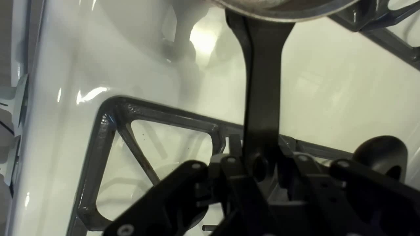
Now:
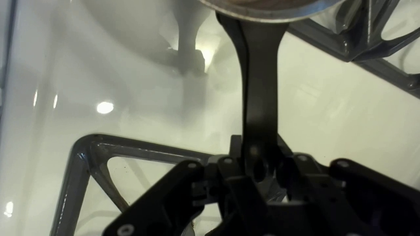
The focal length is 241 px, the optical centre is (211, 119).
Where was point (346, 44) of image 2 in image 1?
[355, 13]
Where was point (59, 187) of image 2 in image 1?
[85, 148]
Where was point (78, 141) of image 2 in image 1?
[104, 102]
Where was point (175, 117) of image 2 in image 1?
[193, 82]
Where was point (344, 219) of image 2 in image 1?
on the gripper
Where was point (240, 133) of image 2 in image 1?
hidden
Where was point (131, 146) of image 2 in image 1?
[153, 109]
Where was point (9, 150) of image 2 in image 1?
[41, 108]
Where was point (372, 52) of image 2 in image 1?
[379, 21]
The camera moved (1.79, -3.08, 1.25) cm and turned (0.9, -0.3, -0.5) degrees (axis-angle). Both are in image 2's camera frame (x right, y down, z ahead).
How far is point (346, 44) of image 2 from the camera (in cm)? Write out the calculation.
In image 1: (355, 13)
Lens distortion: small
With the camera's turn undone = (355, 13) rotated by (-0.9, 0.3, 0.5) degrees = (357, 18)
Shift in y = 18 - 44 = -26 px
Pixels from centre = 18 - 119 = -101 px
Depth = (focal length × move down - pixels from centre × move ahead) / shift = (241 × (-3.08) - (-101) × 1.25) / (-26) = (-742.28 - (-126.25)) / (-26) = -616.03 / (-26) = 23.7 cm
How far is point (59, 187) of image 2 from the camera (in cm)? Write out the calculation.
In image 1: (85, 148)
Lens distortion: small
With the camera's turn undone = (85, 148) rotated by (-0.9, 0.3, 0.5) degrees = (86, 151)
Shift in y = 151 - 187 = -36 px
Pixels from centre = 151 - 119 = 32 px
Depth = (focal length × move down - pixels from centre × move ahead) / shift = (241 × (-3.08) - 32 × 1.25) / (-36) = (-742.28 - 40) / (-36) = -782.28 / (-36) = 21.7 cm
